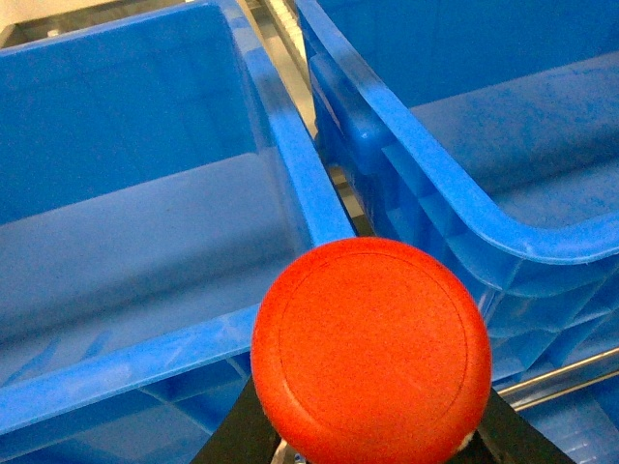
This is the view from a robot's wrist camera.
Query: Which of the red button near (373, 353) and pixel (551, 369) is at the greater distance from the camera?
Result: Pixel (551, 369)
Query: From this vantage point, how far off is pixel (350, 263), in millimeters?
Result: 66 mm
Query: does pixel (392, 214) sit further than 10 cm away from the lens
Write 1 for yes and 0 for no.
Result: 1
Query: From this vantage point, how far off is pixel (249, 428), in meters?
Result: 0.066 m
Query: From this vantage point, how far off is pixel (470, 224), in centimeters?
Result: 13.2 cm
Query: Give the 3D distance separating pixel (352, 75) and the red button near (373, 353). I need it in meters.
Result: 0.184 m
